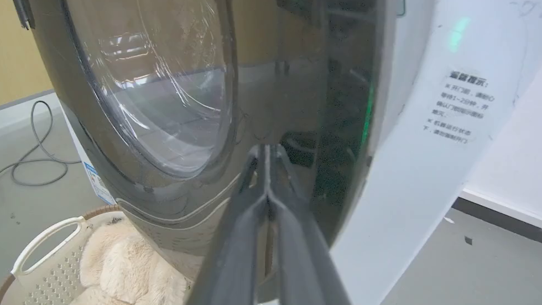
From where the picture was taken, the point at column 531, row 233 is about 0.70 m away.
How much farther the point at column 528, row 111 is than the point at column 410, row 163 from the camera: 0.33 m.
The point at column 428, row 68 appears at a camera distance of 0.18 m.
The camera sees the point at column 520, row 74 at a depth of 0.16 m.
